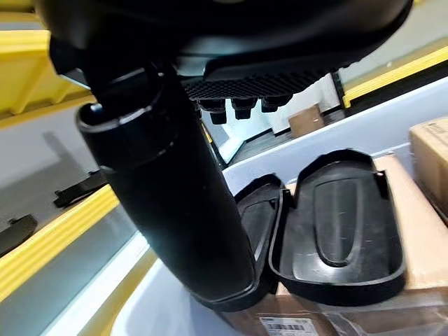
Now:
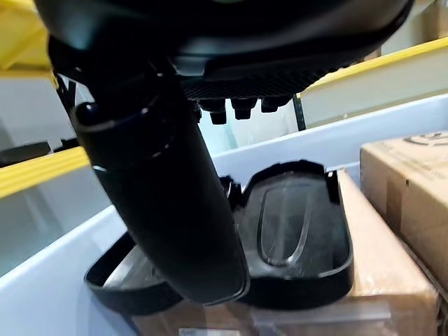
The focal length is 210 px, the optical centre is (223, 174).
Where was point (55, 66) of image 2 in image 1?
on the gripper
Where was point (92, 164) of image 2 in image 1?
on the gripper
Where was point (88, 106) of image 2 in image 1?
on the gripper
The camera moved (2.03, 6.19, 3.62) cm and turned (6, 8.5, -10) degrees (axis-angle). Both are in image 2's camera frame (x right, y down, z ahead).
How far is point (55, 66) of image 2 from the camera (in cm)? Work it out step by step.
Same point in image 1: it moves with the camera, so can't triangulate
Estimated depth ≈ 5.5 cm
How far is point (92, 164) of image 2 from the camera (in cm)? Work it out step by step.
Same point in image 1: it moves with the camera, so can't triangulate
Estimated depth ≈ 6.1 cm
